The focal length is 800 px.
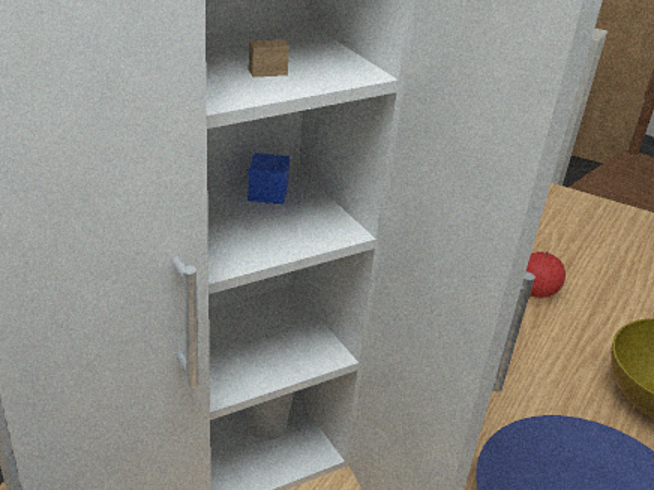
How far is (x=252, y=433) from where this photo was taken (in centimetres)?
98.5

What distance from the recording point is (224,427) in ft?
3.253

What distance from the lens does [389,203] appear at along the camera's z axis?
0.759 m

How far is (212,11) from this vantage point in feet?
2.433

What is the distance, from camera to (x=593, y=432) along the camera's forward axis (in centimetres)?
103.8

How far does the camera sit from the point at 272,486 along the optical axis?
0.923 m

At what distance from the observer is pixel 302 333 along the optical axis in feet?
2.978

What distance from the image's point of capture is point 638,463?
1.005 meters

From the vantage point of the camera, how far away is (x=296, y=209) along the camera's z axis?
0.821m
